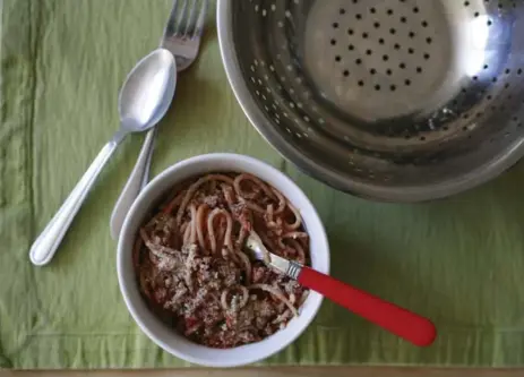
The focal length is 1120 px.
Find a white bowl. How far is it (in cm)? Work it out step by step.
Pixel: (171, 334)
Endpoints: (203, 363), (232, 155)
Size in pixels = √((232 − 203)² + (363 − 155)²) = 210 px
Actual size ≈ 14.6 cm
Distance from the camera = focal length × actual size ÷ size in pixels = 1120 × 14.6 ÷ 210 = 77.9 cm
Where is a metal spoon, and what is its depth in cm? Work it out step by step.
Pixel: (134, 119)
Endpoints: (34, 262), (170, 53)
Size in pixels = √((170 − 34)² + (262 − 53)²) = 249 px
Actual size ≈ 18.3 cm
Distance from the camera = focal length × actual size ÷ size in pixels = 1120 × 18.3 ÷ 249 = 82.3 cm
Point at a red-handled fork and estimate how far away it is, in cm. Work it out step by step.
Pixel: (350, 296)
Endpoints: (246, 243), (434, 339)
Size in pixels = √((434 − 246)² + (339 − 243)²) = 211 px
Actual size ≈ 13.8 cm
Distance from the camera = focal length × actual size ÷ size in pixels = 1120 × 13.8 ÷ 211 = 73.3 cm
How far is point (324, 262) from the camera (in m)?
0.768
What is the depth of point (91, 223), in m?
0.825
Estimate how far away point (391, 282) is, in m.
0.821
